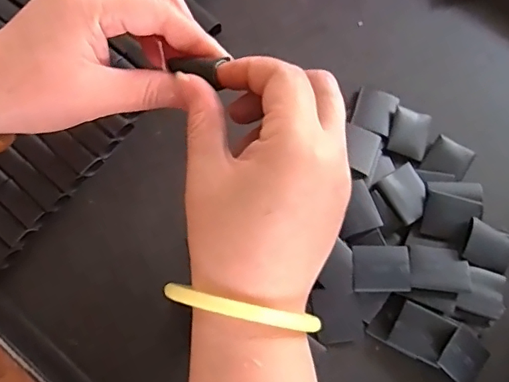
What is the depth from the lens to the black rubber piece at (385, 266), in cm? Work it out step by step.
Opposite edges: (352, 270), (409, 270)
Actual size parallel to the image plane ≈ 3.3 cm
Size in the image = 409 − 352 = 57 px
Focal length ≈ 510 px
Depth = focal length × actual size / size in the image = 510 × 3.3 / 57 = 29.5 cm
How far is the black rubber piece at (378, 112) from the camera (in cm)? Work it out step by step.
Opposite edges: (380, 90), (367, 130)
Actual size parallel to the image plane ≈ 2.7 cm
Size in the image = √((380 − 367)² + (130 − 90)²) = 42 px
Depth = focal length × actual size / size in the image = 510 × 2.7 / 42 = 32.8 cm
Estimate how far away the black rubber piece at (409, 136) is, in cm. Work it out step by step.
Opposite edges: (416, 111), (401, 156)
Actual size parallel to the image plane ≈ 3.0 cm
Size in the image = √((416 − 401)² + (156 − 111)²) = 47 px
Depth = focal length × actual size / size in the image = 510 × 3.0 / 47 = 32.6 cm
